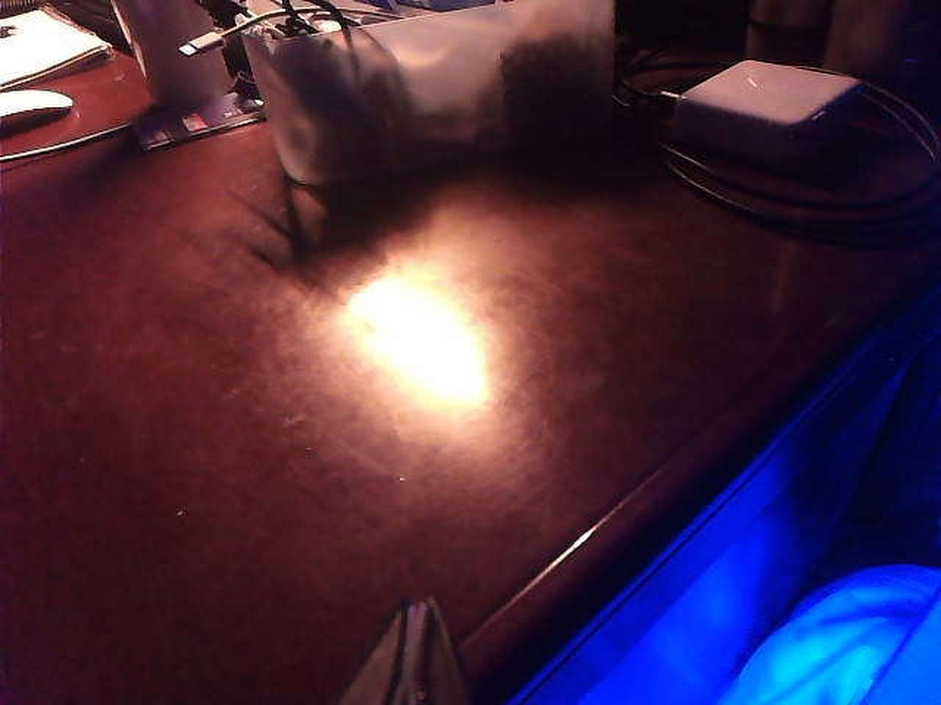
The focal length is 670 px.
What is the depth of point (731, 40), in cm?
54.0
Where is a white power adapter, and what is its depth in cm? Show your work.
Position in the image: (766, 113)
Endpoints: (679, 97), (840, 127)
Size in the image = √((840 − 679)² + (127 − 97)²) = 164 px
Physical size ≈ 9.0 cm
Depth = focal length × physical size ÷ size in the image = 670 × 9.0 ÷ 164 = 36.8 cm
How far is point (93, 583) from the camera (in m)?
0.209
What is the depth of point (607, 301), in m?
0.296
